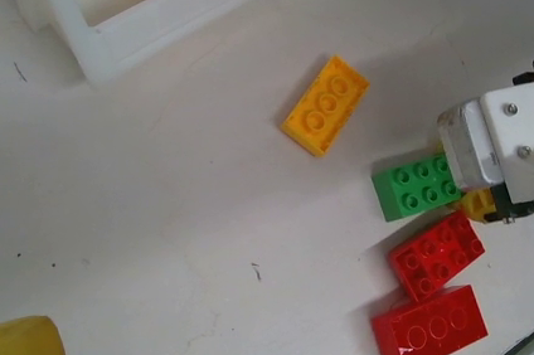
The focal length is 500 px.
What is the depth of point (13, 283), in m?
0.232
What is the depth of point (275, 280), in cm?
28.0
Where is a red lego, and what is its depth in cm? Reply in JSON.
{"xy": [416, 334], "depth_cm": 28.1}
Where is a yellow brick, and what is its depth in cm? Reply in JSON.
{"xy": [315, 122], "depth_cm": 30.9}
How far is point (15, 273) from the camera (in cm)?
23.3
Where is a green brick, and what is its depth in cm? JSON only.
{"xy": [418, 188], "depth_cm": 30.8}
